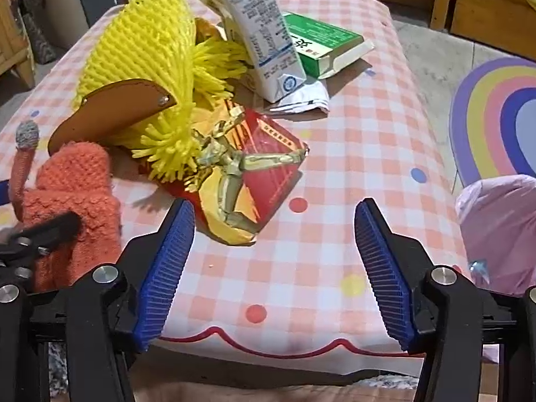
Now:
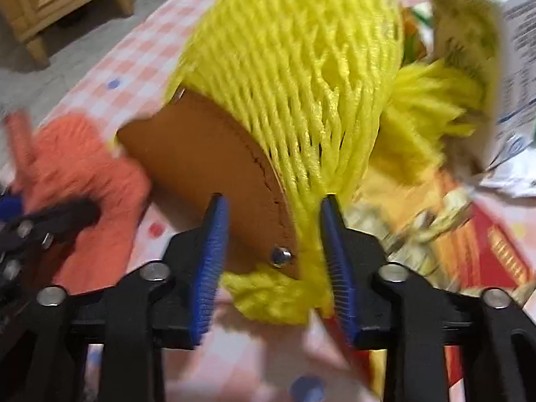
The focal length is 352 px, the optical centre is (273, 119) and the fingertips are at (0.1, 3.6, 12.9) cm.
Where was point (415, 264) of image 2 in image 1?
[217, 150]
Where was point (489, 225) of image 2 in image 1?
[257, 119]
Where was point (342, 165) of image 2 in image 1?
[177, 109]
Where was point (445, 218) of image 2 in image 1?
[229, 122]
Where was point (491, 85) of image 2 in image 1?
[245, 43]
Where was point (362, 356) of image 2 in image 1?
[200, 211]
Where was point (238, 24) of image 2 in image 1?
[110, 49]
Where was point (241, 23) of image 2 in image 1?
[112, 48]
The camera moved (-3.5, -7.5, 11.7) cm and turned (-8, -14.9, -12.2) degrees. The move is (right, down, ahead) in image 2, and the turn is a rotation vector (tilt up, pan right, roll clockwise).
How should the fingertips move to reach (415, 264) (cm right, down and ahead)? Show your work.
Same point in image 1: (217, 150)
Lens distortion: too large to triangulate
Depth by eye ≈ 12.8 cm
Right of the camera ≈ 5.9 cm
Down from the camera ≈ 6.0 cm
From the fingertips = (right, down, depth) - fingertips = (5.9, 6.0, 12.8) - (0.1, 3.6, 12.9) = (5.8, 2.4, -0.1) cm
If I closed now, would that point be between the fingertips? no
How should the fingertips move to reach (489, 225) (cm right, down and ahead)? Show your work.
Same point in image 1: (257, 119)
Lens distortion: too large to triangulate
Depth by eye ≈ 12.5 cm
Right of the camera ≈ 9.2 cm
Down from the camera ≈ 4.5 cm
From the fingertips = (right, down, depth) - fingertips = (9.2, 4.5, 12.5) - (0.1, 3.6, 12.9) = (9.1, 0.9, -0.4) cm
If I closed now, would that point be between the fingertips? no
